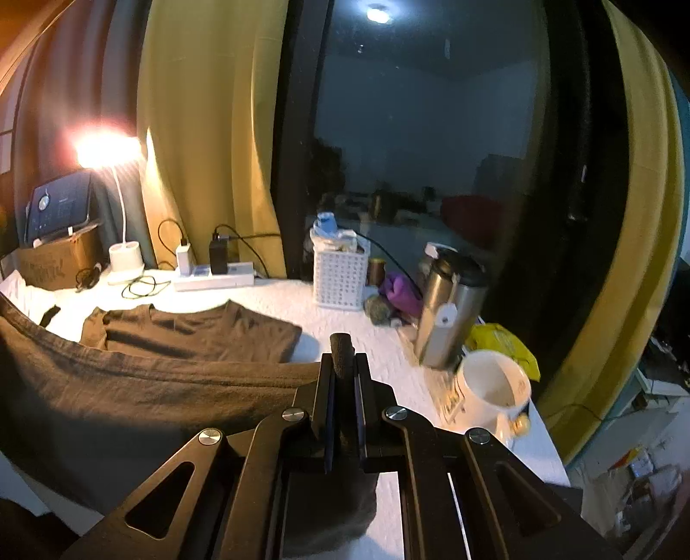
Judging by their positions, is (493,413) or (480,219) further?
(480,219)

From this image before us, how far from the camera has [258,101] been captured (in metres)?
0.33

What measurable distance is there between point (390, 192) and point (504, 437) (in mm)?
536

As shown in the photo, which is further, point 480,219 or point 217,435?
point 480,219

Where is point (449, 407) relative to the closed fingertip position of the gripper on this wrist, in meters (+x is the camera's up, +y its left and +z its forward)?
(-0.097, -0.127, 0.150)

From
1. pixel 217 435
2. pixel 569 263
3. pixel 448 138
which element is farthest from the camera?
pixel 569 263

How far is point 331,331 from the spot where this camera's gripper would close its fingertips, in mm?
313

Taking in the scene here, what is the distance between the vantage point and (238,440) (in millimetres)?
69

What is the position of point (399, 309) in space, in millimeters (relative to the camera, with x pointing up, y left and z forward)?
(-26, -102, 468)

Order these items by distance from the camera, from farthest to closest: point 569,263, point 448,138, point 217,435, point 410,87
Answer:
1. point 569,263
2. point 448,138
3. point 410,87
4. point 217,435

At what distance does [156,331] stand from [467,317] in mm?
476

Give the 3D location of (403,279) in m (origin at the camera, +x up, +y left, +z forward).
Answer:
(0.028, -0.109, 0.462)

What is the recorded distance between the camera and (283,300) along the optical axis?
0.51 meters

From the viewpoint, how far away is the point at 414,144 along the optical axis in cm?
52.6

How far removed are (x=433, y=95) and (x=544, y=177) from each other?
0.49 m

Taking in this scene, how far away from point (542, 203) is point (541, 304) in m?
0.35

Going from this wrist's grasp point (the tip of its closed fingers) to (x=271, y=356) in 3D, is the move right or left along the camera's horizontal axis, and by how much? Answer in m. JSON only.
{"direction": "left", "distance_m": 0.100}

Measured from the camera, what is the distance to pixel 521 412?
208mm

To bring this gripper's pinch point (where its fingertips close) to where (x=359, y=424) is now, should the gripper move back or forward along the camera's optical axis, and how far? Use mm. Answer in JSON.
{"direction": "back", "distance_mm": 54}

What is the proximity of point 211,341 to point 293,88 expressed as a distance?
487mm

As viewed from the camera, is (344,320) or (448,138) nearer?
(344,320)

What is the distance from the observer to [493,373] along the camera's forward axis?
0.29 m

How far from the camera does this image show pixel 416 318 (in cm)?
46.6

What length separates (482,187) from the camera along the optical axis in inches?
24.48

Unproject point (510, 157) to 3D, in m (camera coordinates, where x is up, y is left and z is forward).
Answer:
(0.408, -0.499, 0.594)

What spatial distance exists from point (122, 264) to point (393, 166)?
2.291ft

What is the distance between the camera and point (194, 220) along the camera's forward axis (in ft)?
1.64
